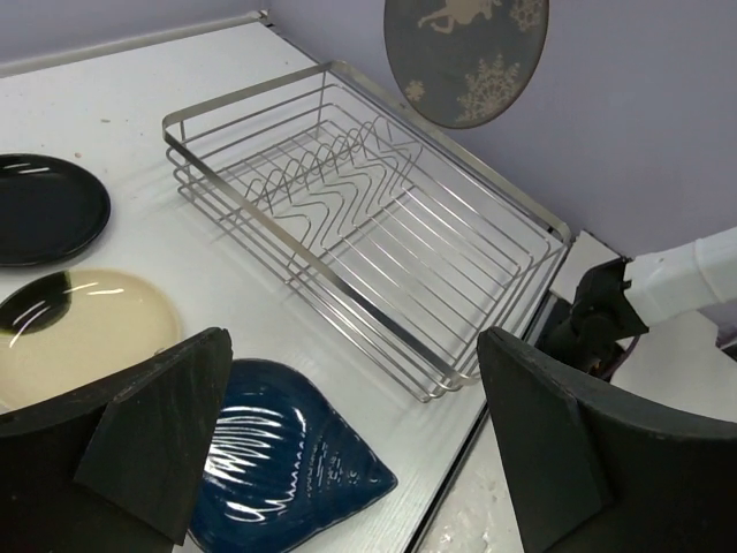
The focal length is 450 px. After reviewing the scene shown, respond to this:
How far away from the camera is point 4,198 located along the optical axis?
1.469 ft

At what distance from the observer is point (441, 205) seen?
694 mm

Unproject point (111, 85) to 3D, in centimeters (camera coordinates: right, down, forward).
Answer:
(-35.5, -26.8, 60.6)

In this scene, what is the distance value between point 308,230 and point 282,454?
0.281m

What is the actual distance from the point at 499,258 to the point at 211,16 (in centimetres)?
66.0

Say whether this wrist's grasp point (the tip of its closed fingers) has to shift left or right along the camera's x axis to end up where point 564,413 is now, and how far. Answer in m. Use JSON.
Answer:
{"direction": "right", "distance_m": 0.041}

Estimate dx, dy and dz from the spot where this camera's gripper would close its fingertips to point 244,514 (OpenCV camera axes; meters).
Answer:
(-0.091, 0.160, 0.192)

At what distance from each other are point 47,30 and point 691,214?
95.3 centimetres

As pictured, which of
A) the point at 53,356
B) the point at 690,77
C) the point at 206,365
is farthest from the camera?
the point at 690,77

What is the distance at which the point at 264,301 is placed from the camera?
489 millimetres

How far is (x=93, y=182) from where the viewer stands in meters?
0.487

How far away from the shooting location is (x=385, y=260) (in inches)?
23.00

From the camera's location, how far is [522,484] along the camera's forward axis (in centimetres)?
10.7

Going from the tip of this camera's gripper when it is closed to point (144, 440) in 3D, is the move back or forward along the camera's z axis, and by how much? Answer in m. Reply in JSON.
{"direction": "back", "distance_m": 0.057}

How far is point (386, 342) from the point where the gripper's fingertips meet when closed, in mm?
366

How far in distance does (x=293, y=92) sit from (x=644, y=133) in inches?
21.50

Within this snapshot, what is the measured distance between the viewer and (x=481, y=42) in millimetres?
458

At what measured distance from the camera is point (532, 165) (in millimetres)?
773

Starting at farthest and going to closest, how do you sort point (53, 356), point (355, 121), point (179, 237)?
point (355, 121), point (179, 237), point (53, 356)

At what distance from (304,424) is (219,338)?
11.26 inches

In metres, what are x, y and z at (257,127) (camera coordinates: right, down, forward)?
(-0.168, -0.228, 0.656)

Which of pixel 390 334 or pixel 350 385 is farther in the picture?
pixel 390 334

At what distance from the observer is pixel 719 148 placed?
0.618m

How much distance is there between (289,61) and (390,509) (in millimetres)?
732

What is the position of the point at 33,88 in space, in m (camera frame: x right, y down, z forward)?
(-0.422, -0.243, 0.557)

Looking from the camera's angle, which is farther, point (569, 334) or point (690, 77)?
point (690, 77)

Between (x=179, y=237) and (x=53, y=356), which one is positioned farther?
(x=179, y=237)
